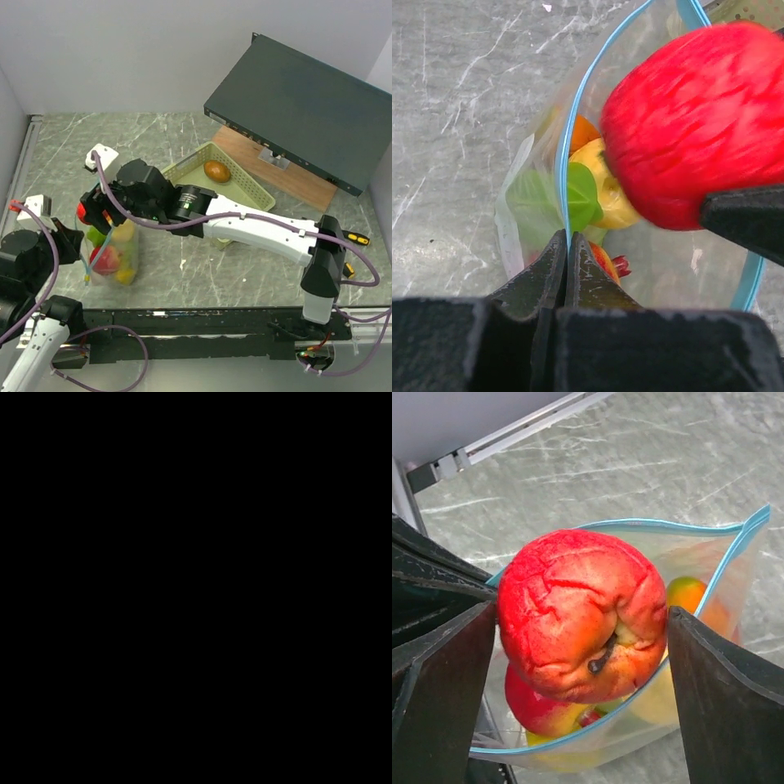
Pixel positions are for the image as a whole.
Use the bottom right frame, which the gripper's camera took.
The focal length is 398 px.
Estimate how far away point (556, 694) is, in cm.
13.4
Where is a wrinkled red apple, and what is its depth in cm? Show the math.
Location: (579, 615)
Edge pixels: (582, 530), (582, 702)
Size in pixels = 702 - 530 = 172 px
True size ~ 6.3 cm
Distance = focal length * true size / size in pixels = 398 * 6.3 / 172 = 14.6 cm
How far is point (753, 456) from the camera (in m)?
0.465
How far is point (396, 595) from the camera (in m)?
0.167
